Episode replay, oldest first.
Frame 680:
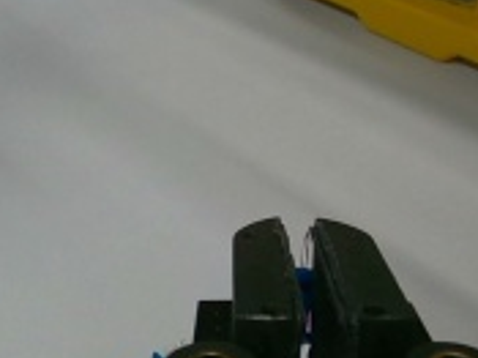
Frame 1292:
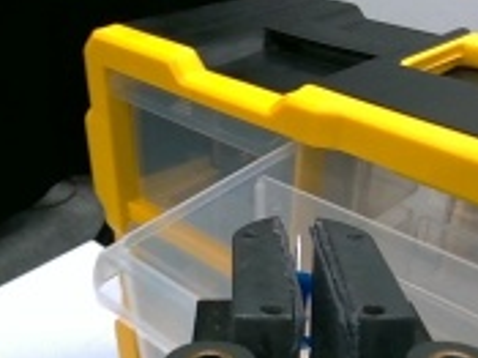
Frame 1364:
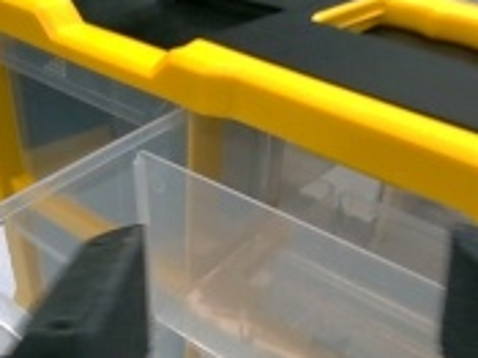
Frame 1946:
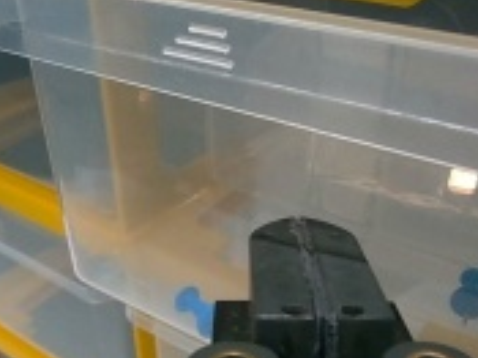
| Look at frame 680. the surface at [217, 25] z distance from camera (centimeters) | 35.6 |
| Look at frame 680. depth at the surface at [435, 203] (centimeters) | 24.3 |
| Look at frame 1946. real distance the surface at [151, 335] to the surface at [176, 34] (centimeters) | 13.4 |
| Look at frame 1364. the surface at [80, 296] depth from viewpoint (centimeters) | 7.9 |
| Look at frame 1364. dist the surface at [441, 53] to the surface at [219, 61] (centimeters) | 11.5 |
